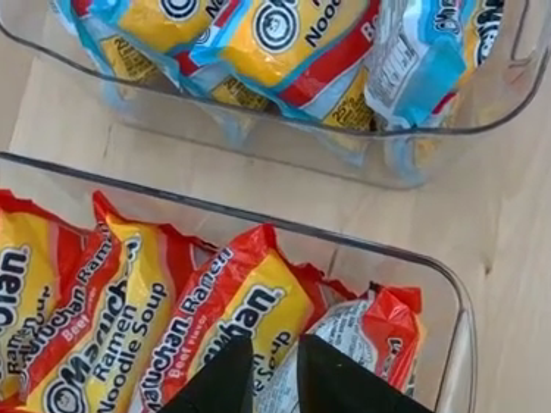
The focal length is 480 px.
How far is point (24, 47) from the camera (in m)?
0.355
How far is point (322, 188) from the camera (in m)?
0.301
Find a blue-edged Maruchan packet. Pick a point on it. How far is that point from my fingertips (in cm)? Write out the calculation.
Where the fingertips would meet: pixel (271, 352), depth ~ 11.0 cm
Blue-edged Maruchan packet: pixel (290, 44), depth ~ 23.9 cm
Ahead = object depth - fingertip depth = 23.9 - 11.0 = 12.9 cm
Right of the fingertips ~ 2.1 cm
Down from the fingertips ~ -13.2 cm
Straight-line distance = sqrt(ahead**2 + right**2 + down**2) = sqrt(12.9**2 + 2.1**2 + (-13.2)**2) = 18.6 cm
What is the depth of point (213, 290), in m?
0.210
